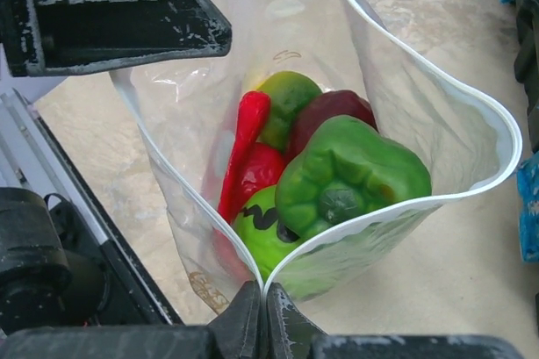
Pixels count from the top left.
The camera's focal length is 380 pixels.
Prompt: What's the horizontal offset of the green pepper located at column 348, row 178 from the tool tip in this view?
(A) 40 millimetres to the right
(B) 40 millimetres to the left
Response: (A)

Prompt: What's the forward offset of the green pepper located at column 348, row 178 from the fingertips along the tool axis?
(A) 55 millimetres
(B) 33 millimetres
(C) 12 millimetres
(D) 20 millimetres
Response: (A)

